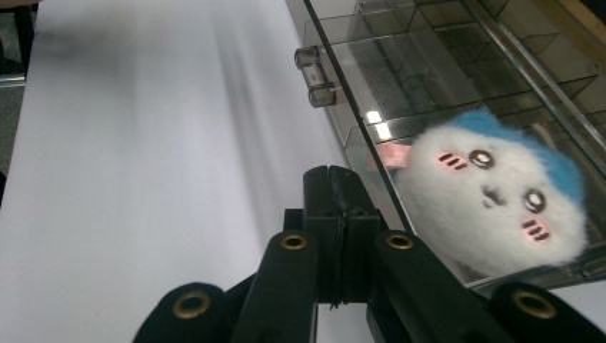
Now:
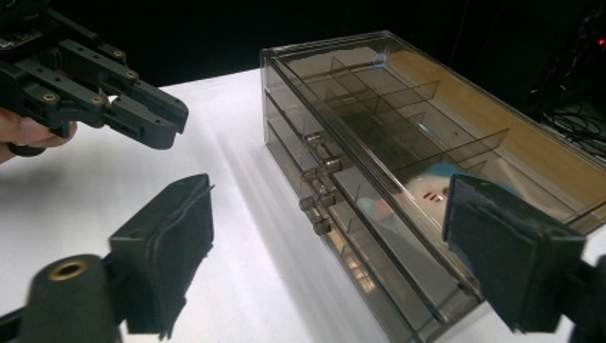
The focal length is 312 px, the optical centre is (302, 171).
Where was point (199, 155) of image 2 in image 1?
[270, 40]
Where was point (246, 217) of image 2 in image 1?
[319, 120]
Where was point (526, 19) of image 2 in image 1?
out of view
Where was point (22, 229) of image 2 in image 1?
[82, 86]
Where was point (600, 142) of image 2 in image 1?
out of view
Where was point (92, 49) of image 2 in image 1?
out of view
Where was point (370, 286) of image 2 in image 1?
hidden
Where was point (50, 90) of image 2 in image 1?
out of view
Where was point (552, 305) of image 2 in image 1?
on the gripper
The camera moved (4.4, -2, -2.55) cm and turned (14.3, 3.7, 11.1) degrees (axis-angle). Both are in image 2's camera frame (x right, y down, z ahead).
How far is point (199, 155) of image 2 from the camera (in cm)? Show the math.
In image 1: (270, 40)
Lens distortion: small
Without the rotation = (270, 40) rotated by (-14.3, -3.7, -11.1) degrees = (236, 133)
Disparity in x = 236 − 199 = 37 px
Pixels from centre = 236 − 302 = -66 px
Depth = (focal length × move right − pixels from centre × move ahead) / disparity = (312 × 4.4 − (-66) × (-2.55)) / 37 = (1372.8 − 168.3) / 37 = 1204.5 / 37 = 32.6 cm
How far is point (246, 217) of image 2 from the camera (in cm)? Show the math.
In image 1: (319, 120)
Lens distortion: small
Without the rotation = (319, 120) rotated by (-14.3, -3.7, -11.1) degrees = (296, 198)
Disparity in x = 296 − 246 = 50 px
Pixels from centre = 296 − 302 = -6 px
Depth = (focal length × move right − pixels from centre × move ahead) / disparity = (312 × 4.4 − (-6) × (-2.55)) / 50 = (1372.8 − 15.3) / 50 = 1357.5 / 50 = 27.1 cm
